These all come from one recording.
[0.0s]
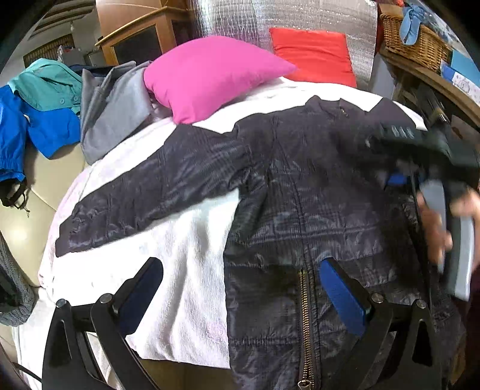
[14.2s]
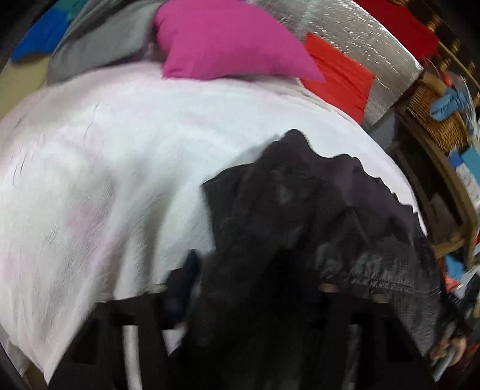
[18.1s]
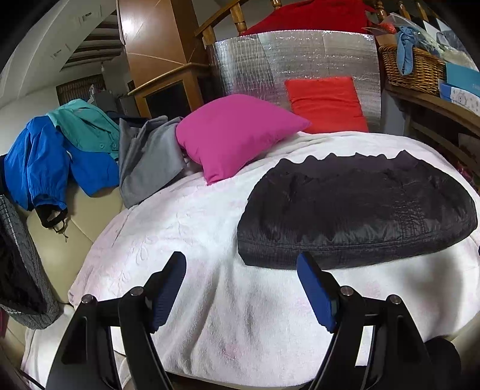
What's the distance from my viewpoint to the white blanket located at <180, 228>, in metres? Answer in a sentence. The camera is 0.402 m from the white blanket located at <180, 228>.
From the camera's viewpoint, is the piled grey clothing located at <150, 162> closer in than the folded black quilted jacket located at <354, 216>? Nope.
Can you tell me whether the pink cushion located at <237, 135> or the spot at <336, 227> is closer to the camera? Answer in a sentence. The spot at <336, 227> is closer.
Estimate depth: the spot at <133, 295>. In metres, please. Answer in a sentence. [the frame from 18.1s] It's roughly 0.067 m from the lens.
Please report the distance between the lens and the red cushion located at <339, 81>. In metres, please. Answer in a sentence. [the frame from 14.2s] It's 0.587 m away.
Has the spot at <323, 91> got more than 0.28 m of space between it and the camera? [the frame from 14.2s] Yep.
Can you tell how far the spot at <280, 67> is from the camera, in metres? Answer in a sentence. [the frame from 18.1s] The spot at <280, 67> sits about 0.814 m away.
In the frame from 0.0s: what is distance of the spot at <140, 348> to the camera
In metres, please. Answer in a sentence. I'd estimate 0.165 m.
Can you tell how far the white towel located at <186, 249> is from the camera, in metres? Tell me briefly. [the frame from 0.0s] Estimated at 0.247 m.
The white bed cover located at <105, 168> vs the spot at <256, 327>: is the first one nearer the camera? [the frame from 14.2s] Nope.
